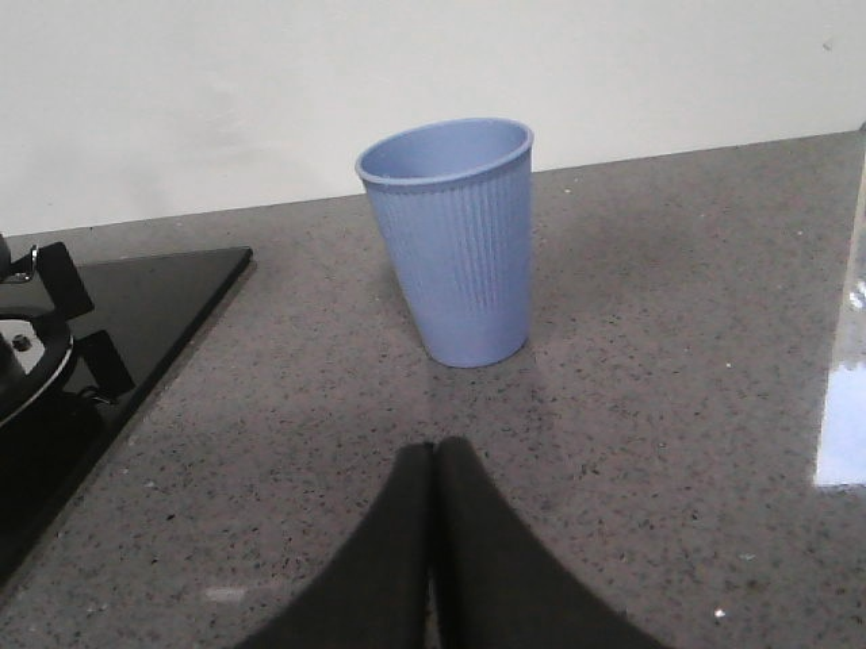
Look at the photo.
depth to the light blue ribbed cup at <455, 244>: 28 centimeters
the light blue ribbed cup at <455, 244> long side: 12 centimeters
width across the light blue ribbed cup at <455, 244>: 7 centimeters
